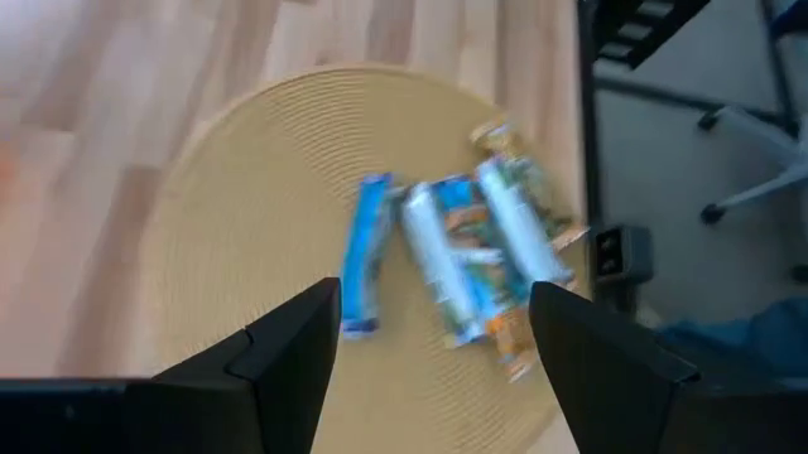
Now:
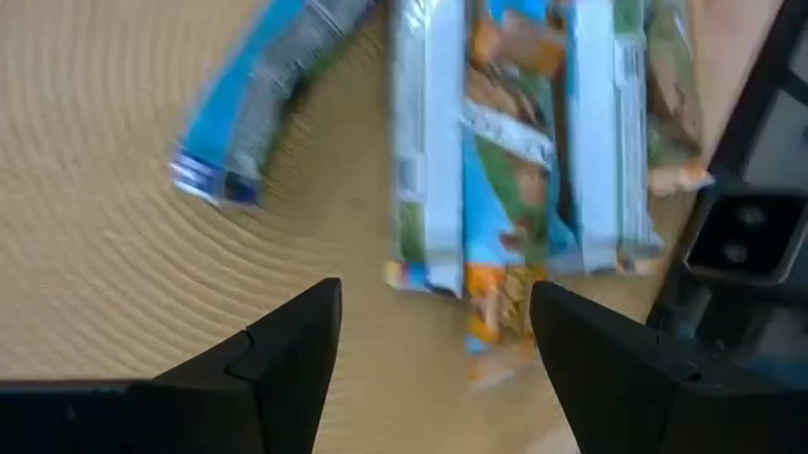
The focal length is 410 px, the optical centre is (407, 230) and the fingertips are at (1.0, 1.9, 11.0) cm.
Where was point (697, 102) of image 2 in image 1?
[561, 195]
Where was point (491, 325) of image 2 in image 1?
[509, 344]
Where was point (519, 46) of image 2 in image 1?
[465, 217]
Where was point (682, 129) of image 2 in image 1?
[557, 213]
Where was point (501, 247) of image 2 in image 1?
[495, 306]
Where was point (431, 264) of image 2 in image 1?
[466, 328]
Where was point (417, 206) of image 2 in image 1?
[448, 302]
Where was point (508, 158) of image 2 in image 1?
[480, 266]
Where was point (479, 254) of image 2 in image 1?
[486, 313]
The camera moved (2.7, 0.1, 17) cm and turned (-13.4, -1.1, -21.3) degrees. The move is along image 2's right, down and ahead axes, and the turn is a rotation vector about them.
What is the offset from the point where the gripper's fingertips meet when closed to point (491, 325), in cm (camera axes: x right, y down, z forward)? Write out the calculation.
Same point in image 1: (509, 344)
Lens distortion: small
Corrected for the turn = (509, 344) rotated by (13.4, 1.1, 21.3) degrees = (483, 277)
Disparity in y = 277 - 325 = -48 px
Pixels from centre = 277 - 230 = 47 px
Depth = (focal length × move down - pixels from centre × move ahead) / disparity = (410 × 0.1 - 47 × 17) / (-48) = (41 - 799) / (-48) = -758 / (-48) = 15.8 cm
Right of the camera = (x - centre x) × depth / focal length = (491 - 407) × 15.8 / 410 = 3.2 cm
Down from the camera = (y - centre y) × depth / focal length = (325 - 230) × 15.8 / 410 = 3.7 cm
From the fingertips = (right, down, depth) - fingertips = (3.2, 3.7, 15.8) - (1.0, 1.9, 11.0) = (2.2, 1.8, 4.8) cm
Would closing now pinch that exact spot? no
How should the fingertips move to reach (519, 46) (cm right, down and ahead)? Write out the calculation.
Same point in image 1: (465, 217)
Lens distortion: small
Corrected for the turn = (465, 217) rotated by (13.4, 1.1, 21.3) degrees = (494, 145)
Disparity in y = 145 - 46 = 99 px
Pixels from centre = 145 - 230 = -85 px
Depth = (focal length × move down - pixels from centre × move ahead) / disparity = (410 × 0.1 - (-85) × 17) / 99 = (41 - (-1445)) / 99 = 1486 / 99 = 15.0 cm
Right of the camera = (x - centre x) × depth / focal length = (519 - 407) × 15.0 / 410 = 4.1 cm
Down from the camera = (y - centre y) × depth / focal length = (46 - 230) × 15.0 / 410 = -6.7 cm
From the fingertips = (right, down, depth) - fingertips = (4.1, -6.7, 15.0) - (1.0, 1.9, 11.0) = (3.1, -8.6, 4.0) cm
Would closing now pinch that exact spot? no
